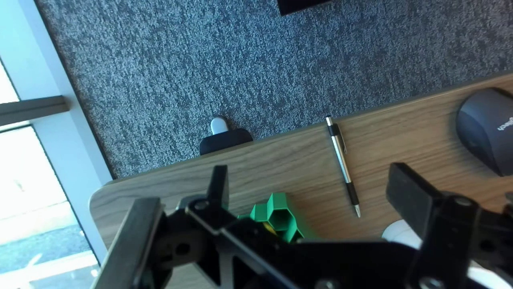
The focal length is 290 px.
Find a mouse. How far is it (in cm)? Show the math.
Pixel: (487, 128)
Endpoints: (484, 88), (484, 163)
Span in pixels = 163 - 88 = 75 px
True span ≈ 7.8 cm
Distance from the camera = focal length * true span / span in pixels = 290 * 7.8 / 75 = 30.2 cm
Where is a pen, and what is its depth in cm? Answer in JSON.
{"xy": [342, 160], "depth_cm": 32.9}
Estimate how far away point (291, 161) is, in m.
0.336
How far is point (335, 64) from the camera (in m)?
1.004
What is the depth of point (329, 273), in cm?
7.3
